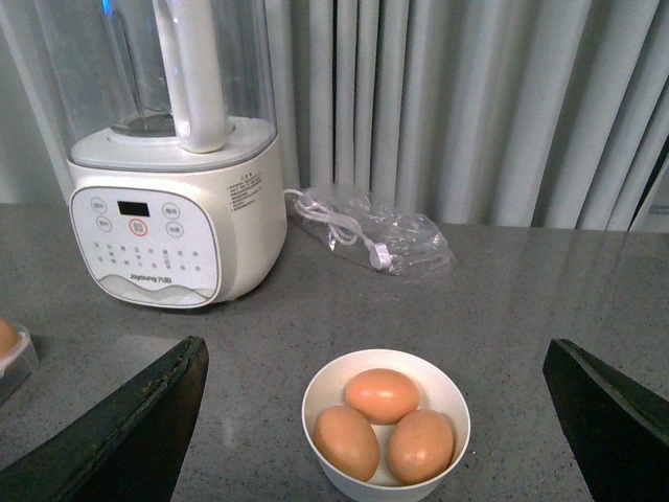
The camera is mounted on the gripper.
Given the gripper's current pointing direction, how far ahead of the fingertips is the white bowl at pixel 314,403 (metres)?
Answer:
0.142 metres
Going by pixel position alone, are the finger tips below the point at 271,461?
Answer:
no
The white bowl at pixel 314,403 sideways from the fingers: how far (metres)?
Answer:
left: 0.024 metres
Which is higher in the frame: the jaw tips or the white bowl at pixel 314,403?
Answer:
the jaw tips
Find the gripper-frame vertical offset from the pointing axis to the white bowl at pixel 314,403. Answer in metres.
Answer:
down: 0.184 metres
